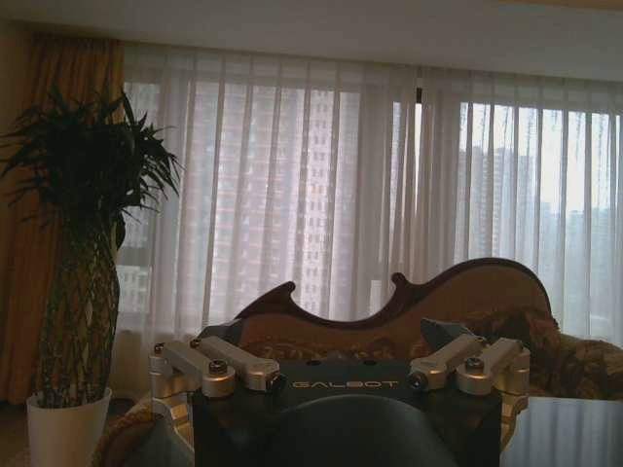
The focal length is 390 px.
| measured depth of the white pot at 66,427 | 1.62 m. |
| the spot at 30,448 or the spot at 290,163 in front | The spot at 30,448. |
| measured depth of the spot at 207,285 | 2.49 m. |
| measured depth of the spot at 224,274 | 2.51 m. |
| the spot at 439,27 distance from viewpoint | 2.00 m. |
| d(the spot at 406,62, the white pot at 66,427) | 2.68 m. |
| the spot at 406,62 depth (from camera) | 2.46 m. |
